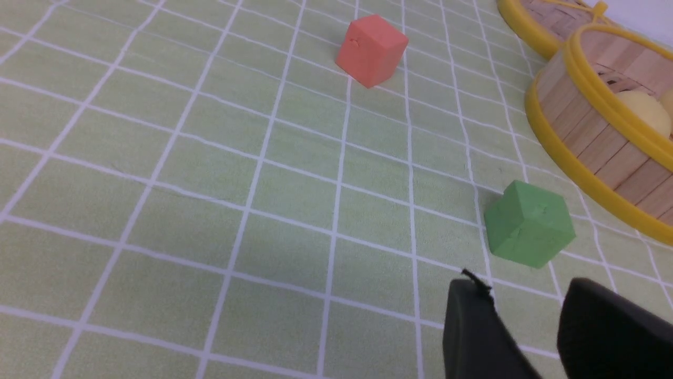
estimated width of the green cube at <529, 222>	0.05 meters
